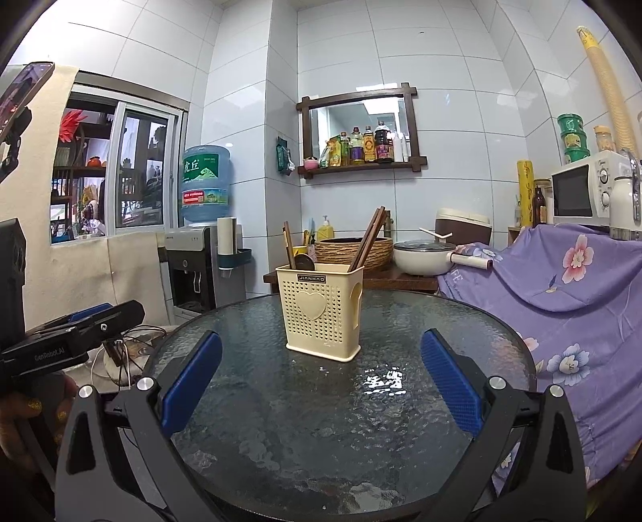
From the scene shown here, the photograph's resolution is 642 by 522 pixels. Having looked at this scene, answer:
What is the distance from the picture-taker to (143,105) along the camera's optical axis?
86.4 centimetres

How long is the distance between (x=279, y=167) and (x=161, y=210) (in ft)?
2.317

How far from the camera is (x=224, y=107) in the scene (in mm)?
1206

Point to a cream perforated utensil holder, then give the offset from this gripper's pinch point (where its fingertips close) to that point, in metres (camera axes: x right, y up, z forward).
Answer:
[321, 309], offset (0.000, -0.044, 0.266)

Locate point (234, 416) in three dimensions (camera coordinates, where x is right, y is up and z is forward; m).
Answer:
(-0.109, -0.199, 0.253)

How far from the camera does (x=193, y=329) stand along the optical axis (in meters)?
0.521

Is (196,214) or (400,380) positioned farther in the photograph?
(196,214)

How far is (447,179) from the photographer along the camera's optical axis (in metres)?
1.218

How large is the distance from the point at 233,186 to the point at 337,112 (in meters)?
0.808

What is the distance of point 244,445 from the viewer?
20.5cm

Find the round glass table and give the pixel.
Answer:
(321, 433)

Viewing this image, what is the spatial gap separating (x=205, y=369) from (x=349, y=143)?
4.724 feet

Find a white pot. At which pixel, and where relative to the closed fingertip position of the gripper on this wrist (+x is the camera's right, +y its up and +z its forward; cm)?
(423, 255), offset (40.1, 5.3, 78.3)

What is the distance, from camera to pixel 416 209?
1.309 m

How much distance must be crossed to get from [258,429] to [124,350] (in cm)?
58.3

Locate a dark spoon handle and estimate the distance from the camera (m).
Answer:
[304,261], 0.456 m

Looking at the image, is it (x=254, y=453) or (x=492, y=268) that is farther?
(x=492, y=268)

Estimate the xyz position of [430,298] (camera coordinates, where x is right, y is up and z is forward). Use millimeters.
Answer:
(336, -118, 699)

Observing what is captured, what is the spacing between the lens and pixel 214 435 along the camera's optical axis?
0.215 m

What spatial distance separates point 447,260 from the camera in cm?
89.3

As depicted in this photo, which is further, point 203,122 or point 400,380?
point 203,122
